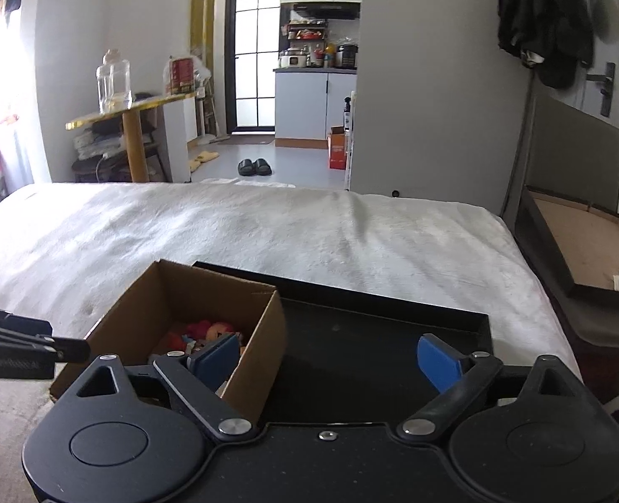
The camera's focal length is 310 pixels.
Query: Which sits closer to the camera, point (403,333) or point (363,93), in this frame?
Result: point (403,333)
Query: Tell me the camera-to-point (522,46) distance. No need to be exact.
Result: 782 mm
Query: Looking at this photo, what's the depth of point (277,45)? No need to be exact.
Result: 2528 mm
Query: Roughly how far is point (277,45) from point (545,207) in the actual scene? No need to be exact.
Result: 2857 mm
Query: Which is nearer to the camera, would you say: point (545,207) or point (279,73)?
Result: point (545,207)
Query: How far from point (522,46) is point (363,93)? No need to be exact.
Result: 758 mm
